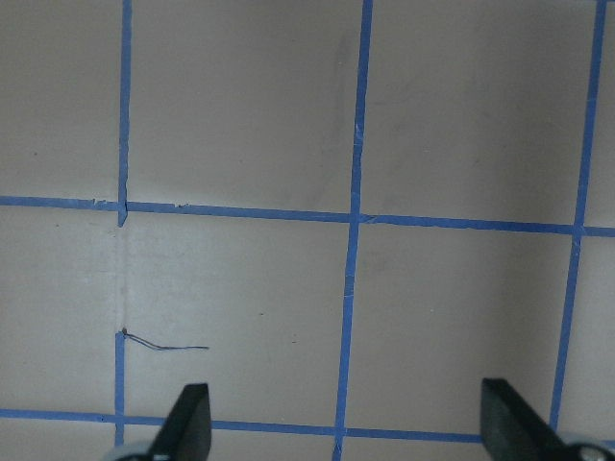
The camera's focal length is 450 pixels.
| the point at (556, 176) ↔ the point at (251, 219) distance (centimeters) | 32.5 |
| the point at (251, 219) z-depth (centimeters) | 47.5 |
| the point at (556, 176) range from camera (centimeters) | 46.8 |
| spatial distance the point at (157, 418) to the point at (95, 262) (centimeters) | 18.6 |
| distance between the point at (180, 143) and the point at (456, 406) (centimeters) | 41.5 |
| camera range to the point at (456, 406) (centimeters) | 49.6 |
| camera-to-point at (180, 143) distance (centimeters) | 46.6 |
